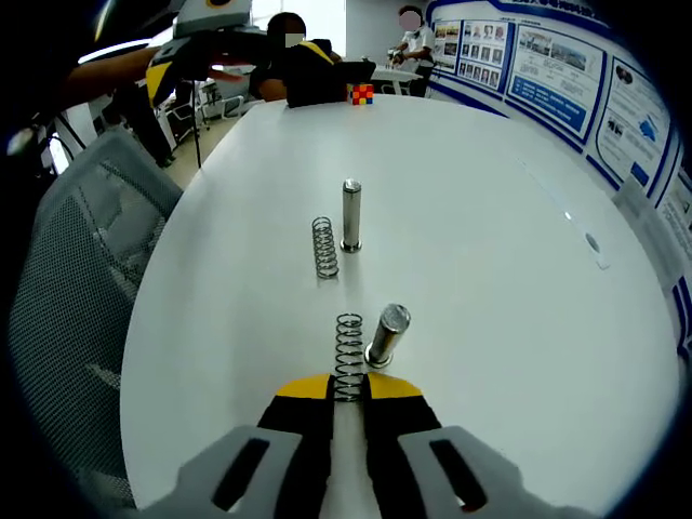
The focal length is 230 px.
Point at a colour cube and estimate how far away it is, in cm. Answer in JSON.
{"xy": [361, 94], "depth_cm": 44.9}
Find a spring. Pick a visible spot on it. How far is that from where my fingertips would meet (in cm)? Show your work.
Where the fingertips would meet: pixel (356, 372), depth ≈ 12.5 cm
Spring: pixel (349, 323), depth ≈ 14.0 cm
Forward = object depth - fingertip depth = 14.0 - 12.5 = 1.5 cm
Right of the fingertips ≈ -0.4 cm
Down from the fingertips ≈ -2.7 cm
Distance = sqrt(forward^2 + right^2 + down^2) = sqrt(1.5^2 + (-0.4)^2 + (-2.7)^2) = 3.1 cm
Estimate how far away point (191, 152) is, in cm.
227.7
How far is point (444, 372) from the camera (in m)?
0.121
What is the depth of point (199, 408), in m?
0.101
